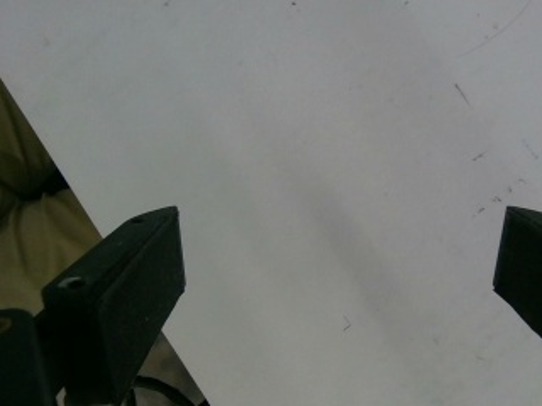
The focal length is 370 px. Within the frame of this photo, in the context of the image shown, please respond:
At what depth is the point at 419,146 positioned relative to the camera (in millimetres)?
215

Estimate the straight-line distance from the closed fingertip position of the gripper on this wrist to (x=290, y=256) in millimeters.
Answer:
119

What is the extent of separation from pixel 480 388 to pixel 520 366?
0.088ft

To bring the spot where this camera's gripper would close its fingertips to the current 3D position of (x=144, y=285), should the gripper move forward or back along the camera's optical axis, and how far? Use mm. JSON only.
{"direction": "back", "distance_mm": 32}

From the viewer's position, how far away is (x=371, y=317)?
8.56 inches

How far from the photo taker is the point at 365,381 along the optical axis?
8.56 inches

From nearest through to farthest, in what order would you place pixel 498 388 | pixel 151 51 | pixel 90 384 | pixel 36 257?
pixel 90 384, pixel 498 388, pixel 151 51, pixel 36 257

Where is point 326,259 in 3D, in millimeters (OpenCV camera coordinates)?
(34, 35, 223)

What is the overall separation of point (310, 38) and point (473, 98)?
10.6 cm

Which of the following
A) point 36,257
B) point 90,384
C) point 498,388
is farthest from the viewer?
point 36,257

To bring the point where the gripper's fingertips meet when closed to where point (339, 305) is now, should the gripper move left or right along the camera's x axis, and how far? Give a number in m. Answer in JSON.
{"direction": "right", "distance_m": 0.023}

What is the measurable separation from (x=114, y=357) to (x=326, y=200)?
6.70 inches

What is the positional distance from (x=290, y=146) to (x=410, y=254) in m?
0.098

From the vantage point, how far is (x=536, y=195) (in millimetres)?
203

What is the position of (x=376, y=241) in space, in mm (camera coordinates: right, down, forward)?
(64, 23, 218)

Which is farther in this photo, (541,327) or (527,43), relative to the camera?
(527,43)

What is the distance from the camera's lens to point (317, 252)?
0.224 metres

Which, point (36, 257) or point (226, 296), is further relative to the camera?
point (36, 257)

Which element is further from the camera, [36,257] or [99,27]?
[36,257]

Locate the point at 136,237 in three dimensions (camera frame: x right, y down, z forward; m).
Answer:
(-0.029, 0.007, 0.082)

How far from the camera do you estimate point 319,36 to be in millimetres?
227

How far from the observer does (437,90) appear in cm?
21.4

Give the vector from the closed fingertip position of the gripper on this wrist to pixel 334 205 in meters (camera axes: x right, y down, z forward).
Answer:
(0.020, -0.005, 0.112)

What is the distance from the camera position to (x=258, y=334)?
0.229 metres

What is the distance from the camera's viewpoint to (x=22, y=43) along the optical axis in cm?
26.2

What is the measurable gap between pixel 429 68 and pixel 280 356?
0.198 metres

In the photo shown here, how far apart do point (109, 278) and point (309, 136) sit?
0.576 ft
